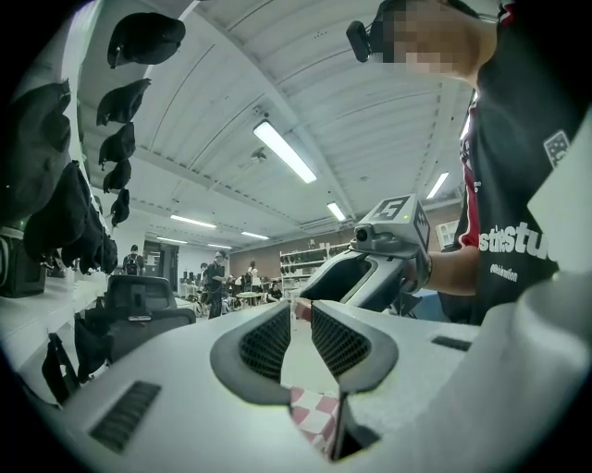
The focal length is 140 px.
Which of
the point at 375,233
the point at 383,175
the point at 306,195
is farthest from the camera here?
the point at 306,195

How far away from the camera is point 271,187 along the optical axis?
110.68 inches

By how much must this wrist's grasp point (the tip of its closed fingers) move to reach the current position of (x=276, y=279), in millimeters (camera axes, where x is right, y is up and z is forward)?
(-799, -1575, 4672)

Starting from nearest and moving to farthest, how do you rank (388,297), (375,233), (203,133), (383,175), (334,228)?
(388,297), (375,233), (203,133), (383,175), (334,228)

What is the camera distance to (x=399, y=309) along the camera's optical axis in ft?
0.495

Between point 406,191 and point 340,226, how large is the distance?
7.461ft

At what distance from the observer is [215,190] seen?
2340mm

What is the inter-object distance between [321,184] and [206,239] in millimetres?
4178

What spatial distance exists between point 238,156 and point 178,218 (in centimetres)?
214.5

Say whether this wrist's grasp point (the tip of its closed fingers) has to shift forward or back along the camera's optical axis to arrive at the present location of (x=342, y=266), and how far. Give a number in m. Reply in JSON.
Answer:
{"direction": "forward", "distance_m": 0.074}

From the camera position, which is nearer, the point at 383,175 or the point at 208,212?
the point at 383,175

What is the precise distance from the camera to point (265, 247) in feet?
16.707

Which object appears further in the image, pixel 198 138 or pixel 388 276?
pixel 198 138

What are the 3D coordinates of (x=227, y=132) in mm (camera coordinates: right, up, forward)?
(-923, 1314, 1461)

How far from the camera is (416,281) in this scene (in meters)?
0.132

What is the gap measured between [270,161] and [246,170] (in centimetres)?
47.7

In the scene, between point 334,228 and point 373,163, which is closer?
point 373,163

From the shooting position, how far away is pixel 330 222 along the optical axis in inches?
177.59

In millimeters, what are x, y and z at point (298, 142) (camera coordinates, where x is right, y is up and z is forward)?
(-2, 1159, 1592)

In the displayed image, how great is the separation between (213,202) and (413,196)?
143.49 inches

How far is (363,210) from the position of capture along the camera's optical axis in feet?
13.821

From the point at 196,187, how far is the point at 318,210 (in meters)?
3.127

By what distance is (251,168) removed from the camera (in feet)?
7.203

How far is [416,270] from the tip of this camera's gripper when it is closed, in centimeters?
13.0

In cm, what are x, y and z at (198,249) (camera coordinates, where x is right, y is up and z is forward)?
(-354.7, -57.7, 432.8)

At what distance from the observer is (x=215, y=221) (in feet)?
13.053

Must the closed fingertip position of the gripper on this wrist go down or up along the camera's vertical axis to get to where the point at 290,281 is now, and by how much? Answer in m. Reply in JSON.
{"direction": "down", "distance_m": 1.690}
